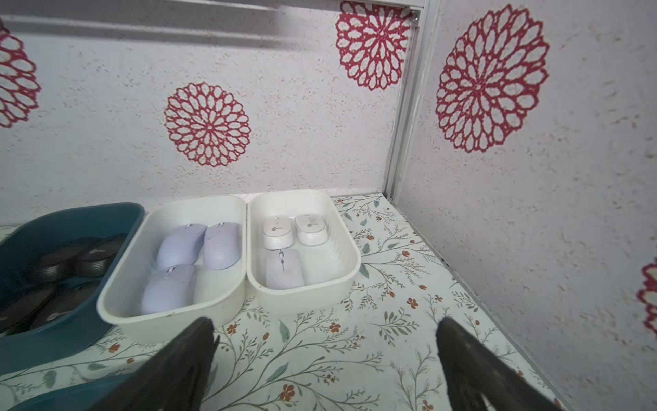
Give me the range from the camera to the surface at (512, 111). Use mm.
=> Approximately 351 mm.
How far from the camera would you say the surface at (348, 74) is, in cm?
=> Approximately 55.2 cm.
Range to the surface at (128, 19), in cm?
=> Approximately 41.1 cm.
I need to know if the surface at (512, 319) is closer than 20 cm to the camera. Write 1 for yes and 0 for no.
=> 0
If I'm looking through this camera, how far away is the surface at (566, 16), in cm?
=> Approximately 28.6 cm.
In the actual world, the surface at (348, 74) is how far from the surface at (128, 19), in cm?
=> Approximately 43.2 cm.
